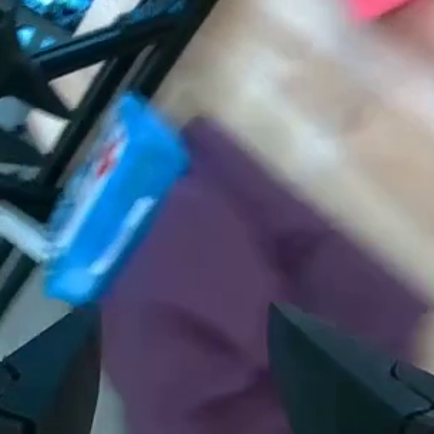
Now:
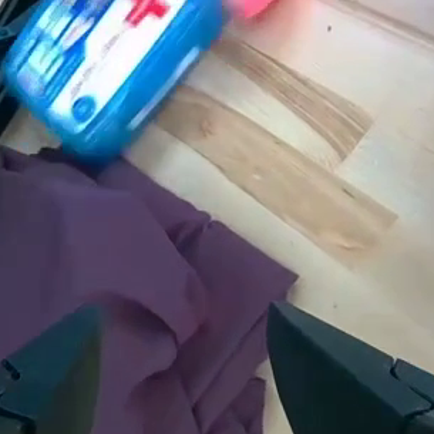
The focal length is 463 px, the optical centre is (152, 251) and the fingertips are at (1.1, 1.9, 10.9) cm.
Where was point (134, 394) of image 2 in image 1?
[204, 407]
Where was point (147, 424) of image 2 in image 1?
out of view
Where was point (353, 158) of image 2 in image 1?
out of view
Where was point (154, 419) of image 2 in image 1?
[235, 432]
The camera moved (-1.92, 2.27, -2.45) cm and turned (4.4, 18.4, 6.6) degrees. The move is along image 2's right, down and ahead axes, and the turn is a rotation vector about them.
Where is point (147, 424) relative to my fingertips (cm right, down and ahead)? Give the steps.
Match in image 1: out of view, so can't triangulate
Depth by eye ~ 26.6 cm
Right of the camera = (x - centre x) * depth / focal length = (147 - 152) * 26.6 / 463 = -0.3 cm
Down from the camera = (y - centre y) * depth / focal length = (424 - 251) * 26.6 / 463 = 9.9 cm
Offset = (right, down, depth) - fingertips = (-0.3, 9.9, 26.6) - (1.1, 1.9, 10.9) = (-1.4, 8.0, 15.7) cm
Between the fingers? no
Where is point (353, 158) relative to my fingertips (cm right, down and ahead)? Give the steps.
Match in image 1: out of view, so can't triangulate
Depth by eye ~ 29.6 cm
Right of the camera = (x - centre x) * depth / focal length = (353 - 152) * 29.6 / 463 = 12.9 cm
Down from the camera = (y - centre y) * depth / focal length = (158 - 251) * 29.6 / 463 = -5.9 cm
Offset = (right, down, depth) - fingertips = (12.9, -5.9, 29.6) - (1.1, 1.9, 10.9) = (11.8, -7.8, 18.7) cm
Between the fingers? no
